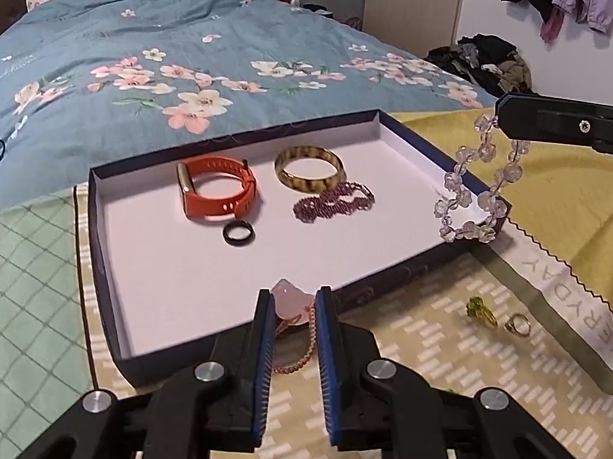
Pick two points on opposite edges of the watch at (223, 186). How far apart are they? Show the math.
Actual size ≈ 5.9 cm
Endpoints: (180, 187), (256, 186)
Size in the image = √((256 - 180)² + (187 - 186)²) = 76 px
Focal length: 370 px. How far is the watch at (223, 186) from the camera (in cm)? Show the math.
Distance from the camera = focal length · actual size / size in the image = 370 · 5.9 / 76 = 28.7 cm
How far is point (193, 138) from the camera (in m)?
0.503
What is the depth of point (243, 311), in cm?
21.6
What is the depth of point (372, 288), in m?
0.215
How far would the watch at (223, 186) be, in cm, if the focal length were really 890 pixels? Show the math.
Distance from the camera = focal length · actual size / size in the image = 890 · 5.9 / 76 = 69.1 cm
